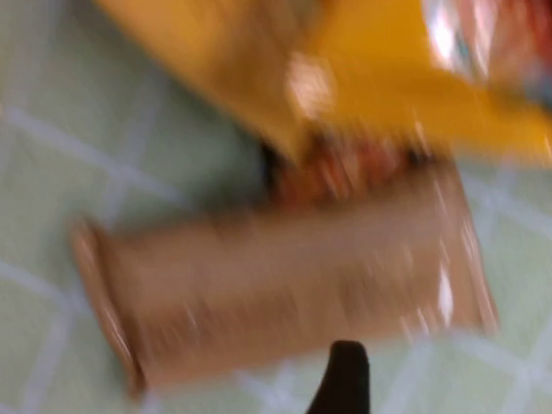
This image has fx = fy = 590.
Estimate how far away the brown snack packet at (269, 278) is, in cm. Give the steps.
True size ≈ 12.9 cm
Edge pixels: (94, 311), (476, 241)
Size in pixels = √((476 − 94)² + (311 − 241)²) = 388 px
Distance from the camera = focal length × true size ÷ size in pixels = 590 × 12.9 ÷ 388 = 19.6 cm
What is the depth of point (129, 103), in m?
0.197
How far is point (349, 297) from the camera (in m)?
0.194
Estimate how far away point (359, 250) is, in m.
0.191
